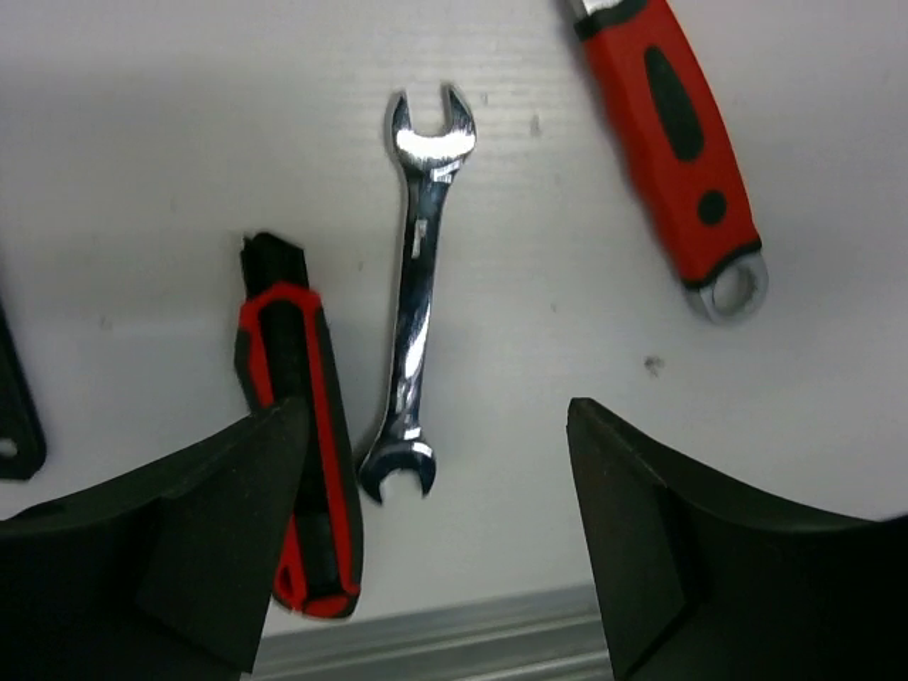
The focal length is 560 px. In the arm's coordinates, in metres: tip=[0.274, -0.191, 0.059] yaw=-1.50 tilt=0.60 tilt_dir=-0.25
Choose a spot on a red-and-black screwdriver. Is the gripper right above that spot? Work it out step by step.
Red-and-black screwdriver: pixel (331, 468)
Going straight down, the gripper lands at: (410, 345)
Error right in the image ≈ -0.031 m
Error up in the image ≈ -0.041 m
Image right, in the arm's axes = (cos(yaw), sin(yaw)) = (cos(-1.50), sin(-1.50)) = (0.071, -0.997)
Image up, in the arm's axes = (-sin(yaw), cos(yaw)) = (0.997, 0.071)
Move = error right · image right + error up · image up = -0.031 · (0.071, -0.997) + (-0.041) · (0.997, 0.071) = (-0.043, 0.028) m
Target = tip + move = (0.274, -0.191) + (-0.043, 0.028) = (0.231, -0.163) m
Length of the move = √((-0.043)² + 0.028²) = 0.051 m
Lined up (within 0.02 m)? 0.051 ≥ 0.02, so no
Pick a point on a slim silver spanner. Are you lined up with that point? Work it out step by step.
Slim silver spanner: pixel (416, 298)
Going straight down, the gripper lands at: (410, 345)
Error right in the image ≈ 0.003 m
Error up in the image ≈ 0.018 m
Image right, in the arm's axes = (cos(yaw), sin(yaw)) = (cos(-1.50), sin(-1.50)) = (0.071, -0.997)
Image up, in the arm's axes = (-sin(yaw), cos(yaw)) = (0.997, 0.071)
Move = error right · image right + error up · image up = 0.003 · (0.071, -0.997) + 0.018 · (0.997, 0.071) = (0.018, -0.002) m
Target = tip + move = (0.274, -0.191) + (0.018, -0.002) = (0.292, -0.193) m
Length of the move = √(0.018² + (-0.002)²) = 0.018 m
Lined up (within 0.02 m)? 0.018 < 0.02, so yes
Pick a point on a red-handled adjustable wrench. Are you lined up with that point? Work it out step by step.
Red-handled adjustable wrench: pixel (674, 128)
Going straight down, the gripper lands at: (410, 345)
Error right in the image ≈ 0.089 m
Error up in the image ≈ 0.074 m
Image right, in the arm's axes = (cos(yaw), sin(yaw)) = (cos(-1.50), sin(-1.50)) = (0.071, -0.997)
Image up, in the arm's axes = (-sin(yaw), cos(yaw)) = (0.997, 0.071)
Move = error right · image right + error up · image up = 0.089 · (0.071, -0.997) + 0.074 · (0.997, 0.071) = (0.080, -0.083) m
Target = tip + move = (0.274, -0.191) + (0.080, -0.083) = (0.354, -0.274) m
Length of the move = √(0.080² + (-0.083)²) = 0.115 m
Lined up (within 0.02 m)? 0.115 ≥ 0.02, so no
